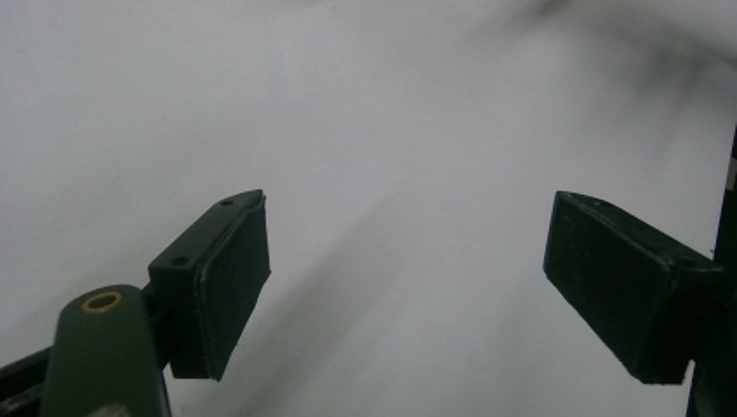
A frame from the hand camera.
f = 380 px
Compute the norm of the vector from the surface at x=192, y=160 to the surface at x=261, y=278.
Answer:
9.1 centimeters
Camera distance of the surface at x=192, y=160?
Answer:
16.1 centimeters
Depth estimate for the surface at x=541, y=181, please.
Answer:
20.6 centimeters
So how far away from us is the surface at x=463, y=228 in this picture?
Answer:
17.8 centimeters
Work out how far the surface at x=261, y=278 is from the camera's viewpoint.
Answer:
9.4 centimeters
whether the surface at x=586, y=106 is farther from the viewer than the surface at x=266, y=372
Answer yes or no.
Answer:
yes
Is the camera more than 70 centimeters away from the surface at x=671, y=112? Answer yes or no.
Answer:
no
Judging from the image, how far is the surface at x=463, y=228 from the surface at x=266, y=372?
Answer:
10.5 centimeters
